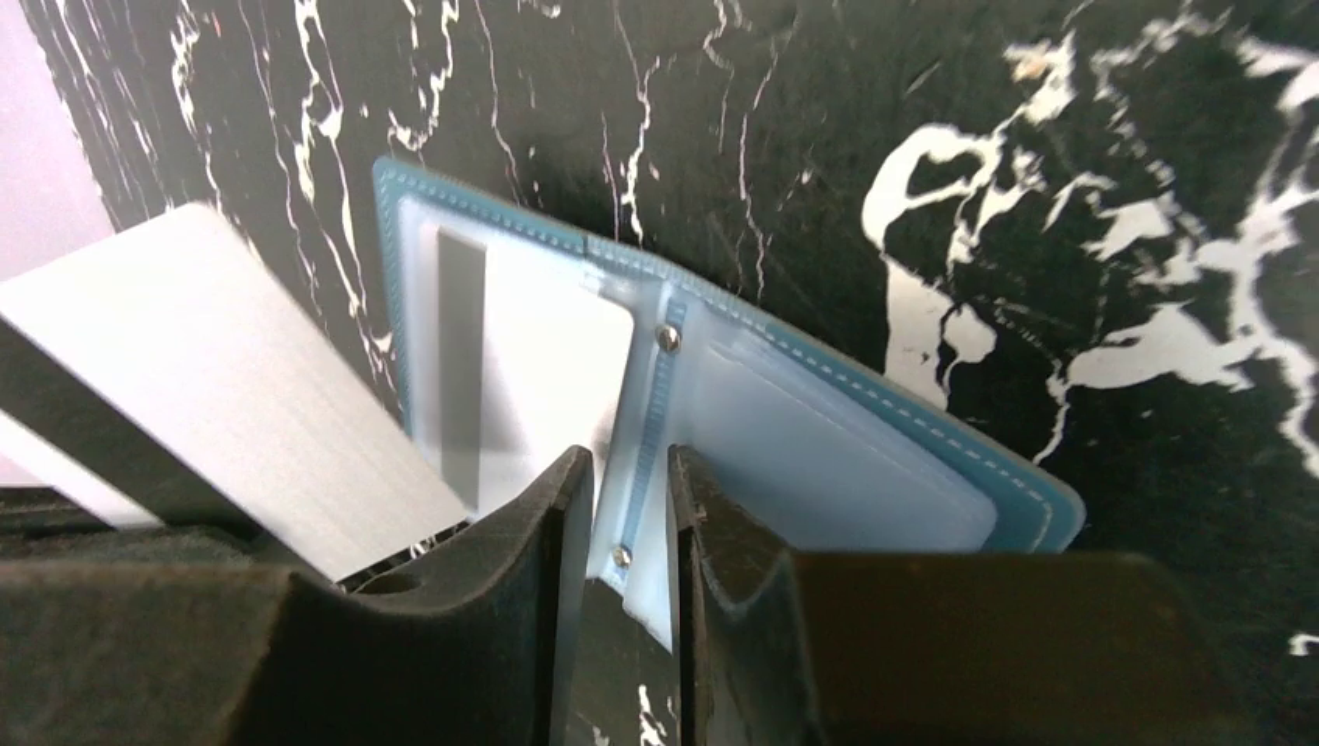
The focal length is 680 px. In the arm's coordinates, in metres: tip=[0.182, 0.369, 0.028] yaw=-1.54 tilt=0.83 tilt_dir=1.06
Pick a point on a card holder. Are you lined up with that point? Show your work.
Card holder: at (850, 465)
Going straight down, the gripper lands at: (642, 449)
Error right in the picture ≈ 0.050 m
Error up in the picture ≈ 0.018 m (measured parallel to the ground, though from here the point appears below the landing spot)
Picture right, in the arm's axes = (cos(yaw), sin(yaw)) = (cos(-1.54), sin(-1.54)) = (0.031, -1.000)
Picture up, in the arm's axes = (-sin(yaw), cos(yaw)) = (1.000, 0.031)
Move = error right × picture right + error up × picture up = 0.050 × (0.031, -1.000) + 0.018 × (1.000, 0.031) = (0.020, -0.049) m
Goal = tip + move = (0.182, 0.369) + (0.020, -0.049) = (0.202, 0.320) m
Length of the move = √(0.020² + (-0.049)²) = 0.053 m
Lined up (within 0.02 m)? 0.053 ≥ 0.02, so no
